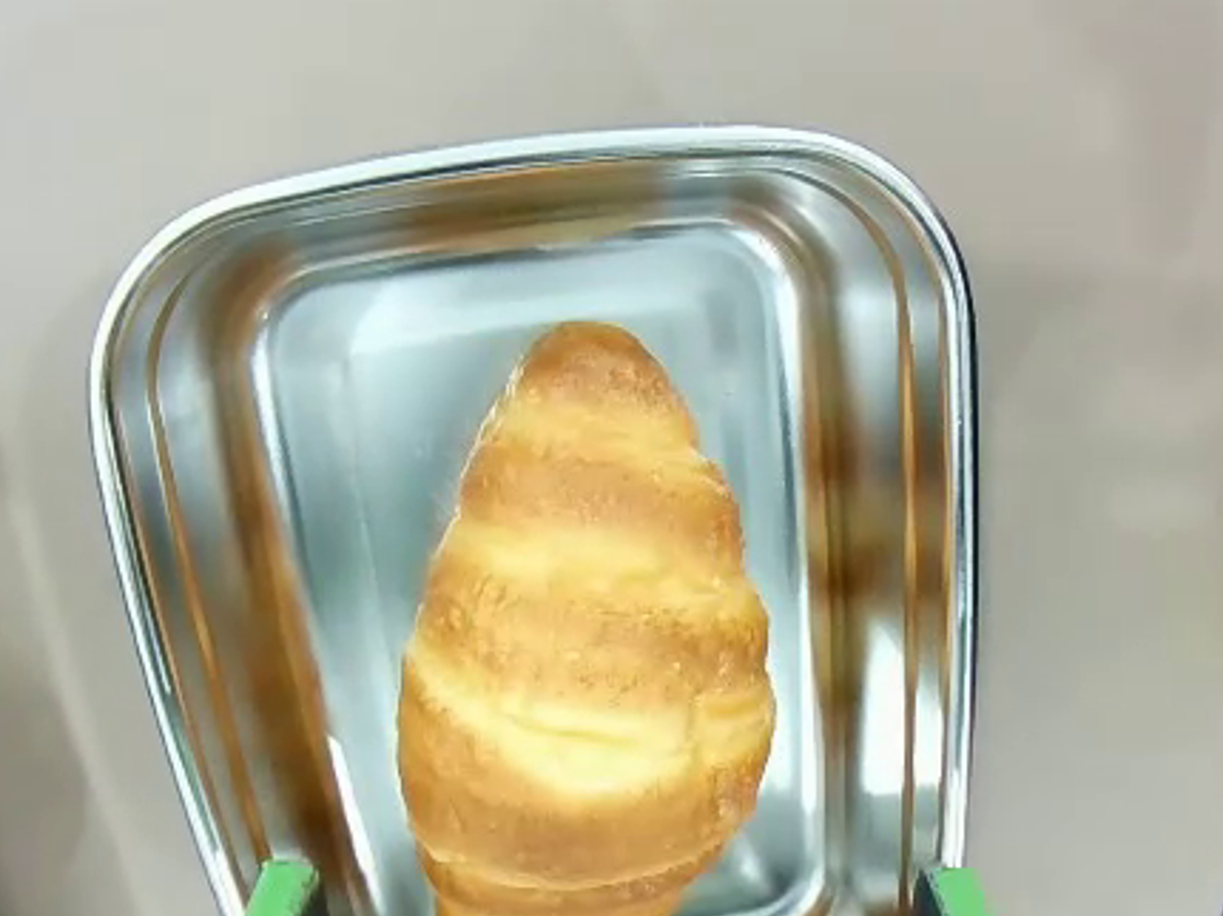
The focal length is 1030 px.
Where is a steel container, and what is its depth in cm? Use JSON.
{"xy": [877, 459], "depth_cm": 17.2}
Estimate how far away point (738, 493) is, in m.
0.200
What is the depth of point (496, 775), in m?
0.160
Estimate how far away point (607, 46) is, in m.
0.171
